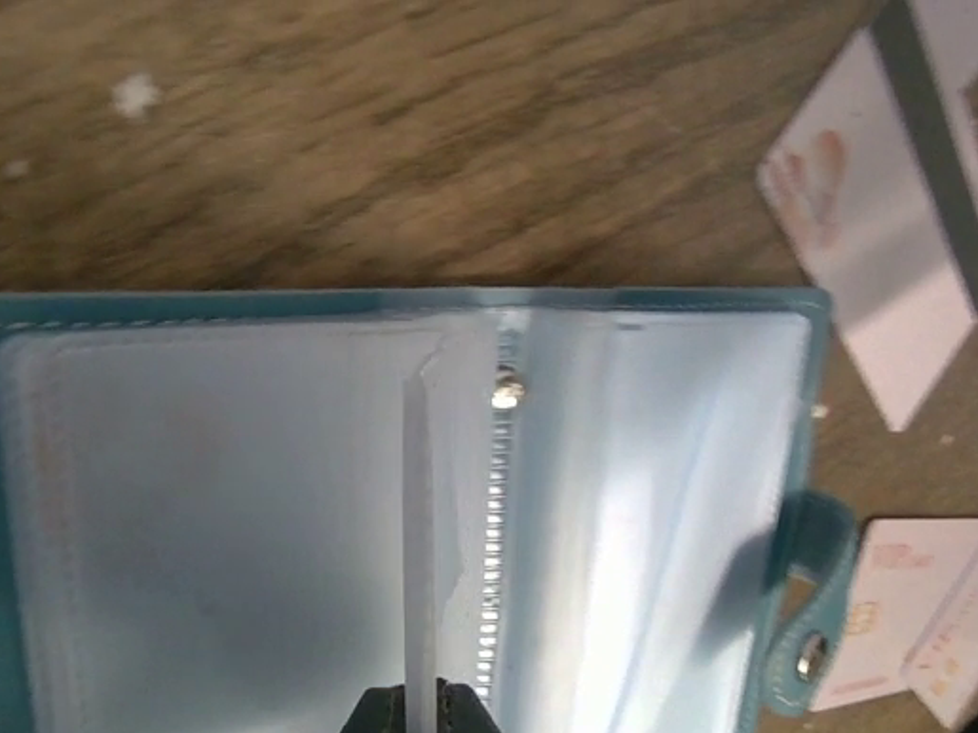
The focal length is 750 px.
**Would a straight-line move of 9 cm from the gripper's fingertips be enough to reach the card holder near <187, 519>?
A) Yes B) No**
A

**Hey, how would you shift the white card near <912, 557> so it ends up where the card holder near <187, 519> is? Use the camera's left/right, up/down and forward/back.
A) 16 cm right, 2 cm up, 11 cm back B) 16 cm left, 2 cm up, 11 cm back**
B

